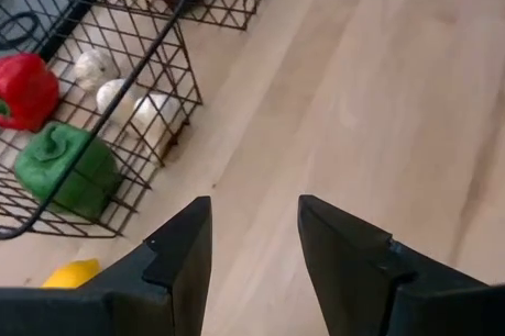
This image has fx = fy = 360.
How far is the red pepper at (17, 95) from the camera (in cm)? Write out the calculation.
Real size ≈ 8.0 cm
Opposite edges: (17, 55), (17, 129)
Size in the image = 129 - 55 = 74 px
Depth = focal length · real size / size in the image = 360 · 8.0 / 74 = 38.9 cm
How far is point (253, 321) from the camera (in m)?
0.27
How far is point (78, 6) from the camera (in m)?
0.49
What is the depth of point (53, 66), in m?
0.46
